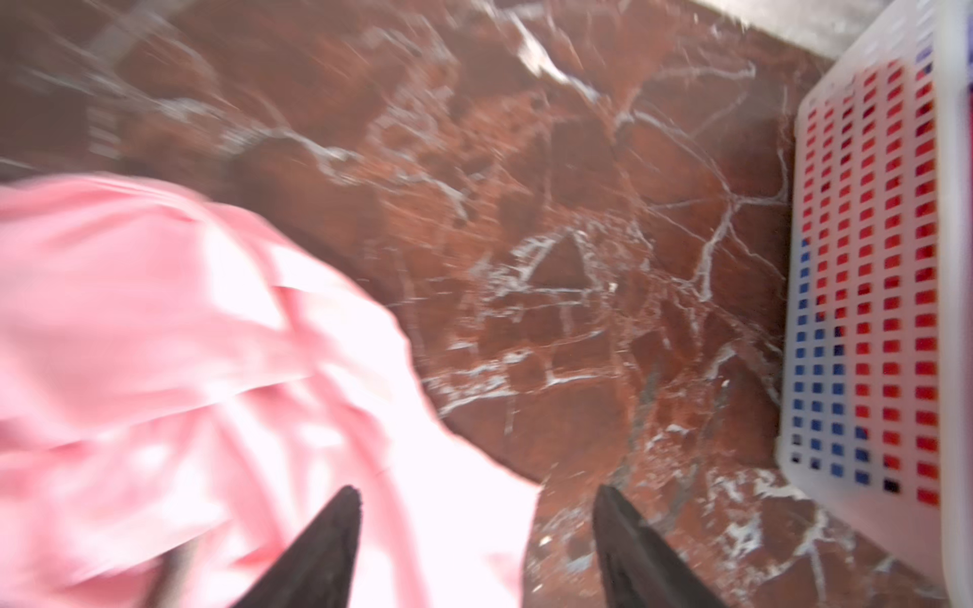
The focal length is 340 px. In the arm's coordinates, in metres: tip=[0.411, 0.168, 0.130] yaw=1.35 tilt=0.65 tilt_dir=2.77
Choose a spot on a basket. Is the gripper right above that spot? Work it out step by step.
Basket: at (876, 431)
Where the gripper would land: (449, 429)
Error right in the image: about 0.210 m
Error up in the image: about 0.004 m
Image right, in the arm's axes = (cos(yaw), sin(yaw)) = (cos(1.35), sin(1.35)) = (0.219, 0.976)
Image up, in the arm's axes = (-sin(yaw), cos(yaw)) = (-0.976, 0.219)
Move = error right * image right + error up * image up = 0.210 * (0.219, 0.976) + 0.004 * (-0.976, 0.219) = (0.042, 0.206) m
Target = tip + move = (0.411, 0.168) + (0.042, 0.206) = (0.453, 0.374) m
Distance to move = sqrt(0.042^2 + 0.206^2) = 0.210 m
Lined up (within 0.02 m)? 0.210 >= 0.02, so no
